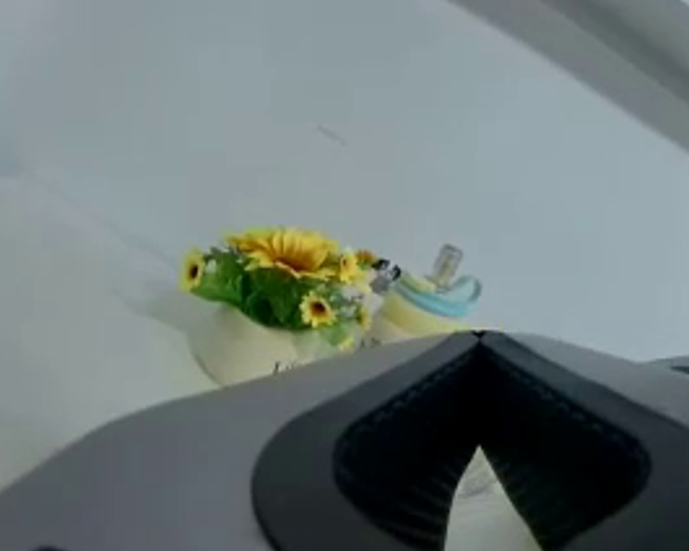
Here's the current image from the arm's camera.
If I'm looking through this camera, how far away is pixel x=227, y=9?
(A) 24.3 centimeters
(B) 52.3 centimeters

(B)

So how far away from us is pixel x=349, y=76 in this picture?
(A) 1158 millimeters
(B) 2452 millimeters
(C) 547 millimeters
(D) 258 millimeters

(C)

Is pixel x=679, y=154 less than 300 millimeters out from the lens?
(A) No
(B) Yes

(A)

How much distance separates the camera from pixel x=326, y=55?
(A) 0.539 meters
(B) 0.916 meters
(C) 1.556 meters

(A)

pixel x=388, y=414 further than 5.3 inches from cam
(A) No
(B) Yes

(A)

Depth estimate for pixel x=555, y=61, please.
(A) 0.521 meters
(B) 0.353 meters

(A)

